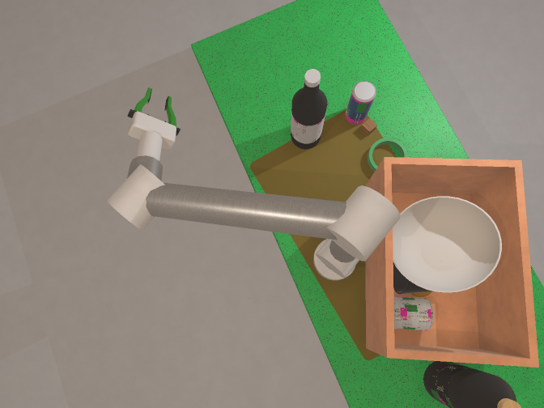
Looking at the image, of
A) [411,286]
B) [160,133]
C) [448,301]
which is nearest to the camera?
[160,133]

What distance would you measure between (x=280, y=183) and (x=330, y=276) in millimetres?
260

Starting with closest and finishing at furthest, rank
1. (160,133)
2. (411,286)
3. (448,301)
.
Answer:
(160,133), (411,286), (448,301)

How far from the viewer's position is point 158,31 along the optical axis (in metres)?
2.024

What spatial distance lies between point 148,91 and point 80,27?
1416mm

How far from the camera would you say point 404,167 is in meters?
0.935

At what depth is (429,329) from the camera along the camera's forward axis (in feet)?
3.456

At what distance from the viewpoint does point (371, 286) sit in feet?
3.290

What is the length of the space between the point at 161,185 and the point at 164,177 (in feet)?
3.869

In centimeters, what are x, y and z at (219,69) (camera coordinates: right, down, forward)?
(-14.1, -36.1, 122.1)

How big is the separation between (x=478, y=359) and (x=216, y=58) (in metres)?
0.931

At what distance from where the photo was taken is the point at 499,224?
967mm

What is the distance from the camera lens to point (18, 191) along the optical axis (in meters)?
1.870

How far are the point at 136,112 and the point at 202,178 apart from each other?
1024 millimetres

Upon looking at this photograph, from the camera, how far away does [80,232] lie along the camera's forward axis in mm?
1823

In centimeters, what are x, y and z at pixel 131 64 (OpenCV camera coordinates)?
(-62.1, -61.7, 199.0)

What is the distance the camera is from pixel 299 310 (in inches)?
68.20

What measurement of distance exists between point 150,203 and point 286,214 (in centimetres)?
21.9

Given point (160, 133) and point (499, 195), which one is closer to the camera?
point (160, 133)

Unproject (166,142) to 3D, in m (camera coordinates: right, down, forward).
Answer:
(-0.199, -0.116, 0.851)

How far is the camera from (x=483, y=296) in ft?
3.374

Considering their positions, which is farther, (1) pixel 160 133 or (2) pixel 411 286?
(2) pixel 411 286
